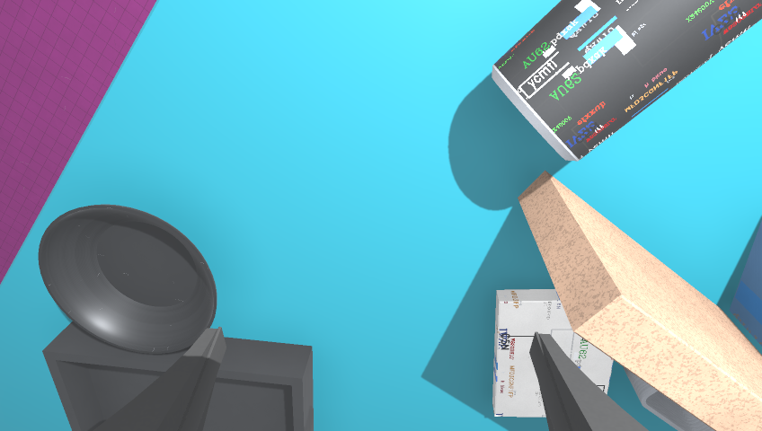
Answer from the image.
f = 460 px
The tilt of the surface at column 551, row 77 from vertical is 58 deg.
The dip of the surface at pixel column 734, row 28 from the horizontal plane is 37 deg.
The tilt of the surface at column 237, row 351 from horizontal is 90 deg.
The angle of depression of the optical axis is 62 deg.
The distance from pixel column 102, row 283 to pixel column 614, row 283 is 13.6 inches.
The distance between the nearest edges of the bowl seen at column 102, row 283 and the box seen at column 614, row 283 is 8.1 inches.
